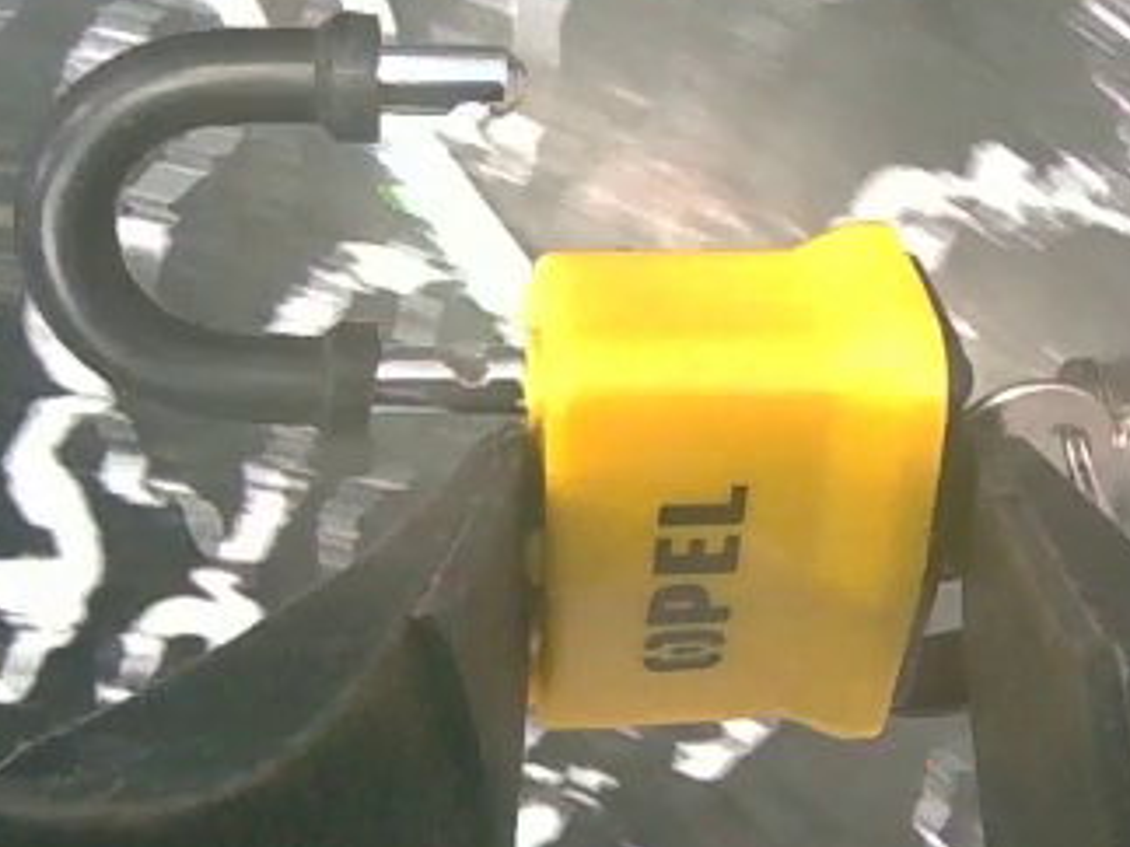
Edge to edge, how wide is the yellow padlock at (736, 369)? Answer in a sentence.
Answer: Measured across, the yellow padlock at (736, 369) comes to 3.5 centimetres.
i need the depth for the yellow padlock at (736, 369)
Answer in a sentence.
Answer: The depth at the yellow padlock at (736, 369) is 12.9 centimetres.
